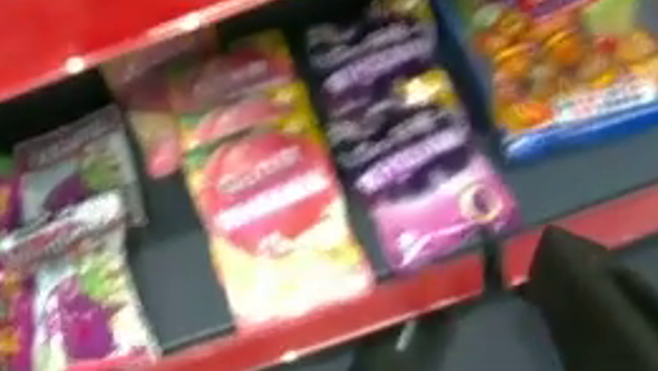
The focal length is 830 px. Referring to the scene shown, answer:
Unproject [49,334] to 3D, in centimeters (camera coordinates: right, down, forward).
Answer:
(-22.5, 12.1, 63.5)

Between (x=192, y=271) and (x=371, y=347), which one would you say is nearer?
(x=192, y=271)

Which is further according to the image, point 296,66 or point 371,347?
point 371,347

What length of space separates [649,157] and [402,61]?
211 mm

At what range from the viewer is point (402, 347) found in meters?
1.02

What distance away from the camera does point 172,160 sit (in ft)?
2.39

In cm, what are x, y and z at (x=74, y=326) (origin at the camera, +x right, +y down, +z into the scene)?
(-20.4, 11.4, 63.7)

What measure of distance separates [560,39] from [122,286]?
1.362 feet

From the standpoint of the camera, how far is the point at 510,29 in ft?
2.47

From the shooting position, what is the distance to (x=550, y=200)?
71.2 centimetres

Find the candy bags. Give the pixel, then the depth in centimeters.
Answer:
(273, 200), 68.1 centimeters

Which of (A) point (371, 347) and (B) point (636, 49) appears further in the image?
(A) point (371, 347)

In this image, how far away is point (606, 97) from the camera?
722mm

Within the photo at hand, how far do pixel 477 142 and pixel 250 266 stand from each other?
0.705 ft

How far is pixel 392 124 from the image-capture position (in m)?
0.73

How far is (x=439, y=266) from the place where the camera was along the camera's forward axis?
686mm

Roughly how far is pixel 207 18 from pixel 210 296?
0.38 metres

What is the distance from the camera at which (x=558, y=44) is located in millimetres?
746
